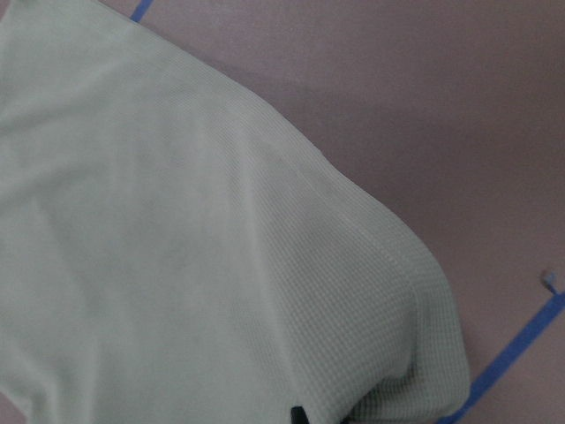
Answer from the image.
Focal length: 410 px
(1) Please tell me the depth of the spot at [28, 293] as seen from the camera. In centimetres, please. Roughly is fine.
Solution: Approx. 33 cm
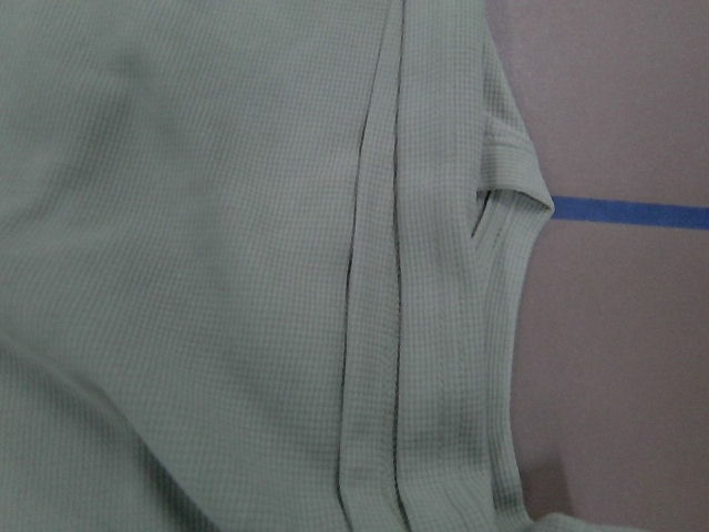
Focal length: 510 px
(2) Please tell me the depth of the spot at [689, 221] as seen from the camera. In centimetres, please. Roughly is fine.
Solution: Approx. 21 cm
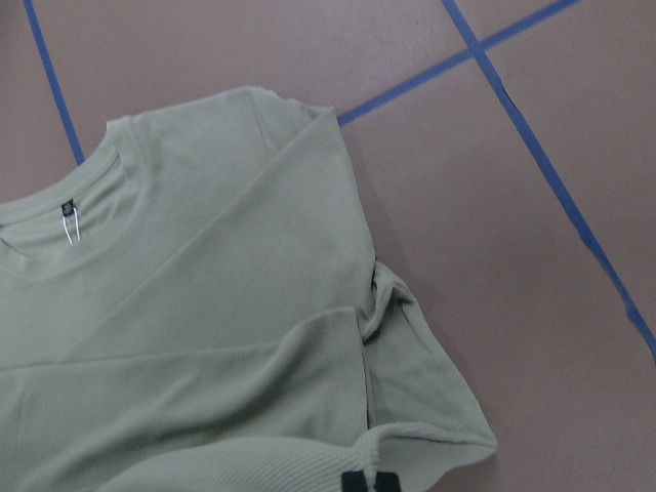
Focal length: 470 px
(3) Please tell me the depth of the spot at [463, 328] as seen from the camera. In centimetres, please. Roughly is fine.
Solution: Approx. 39 cm
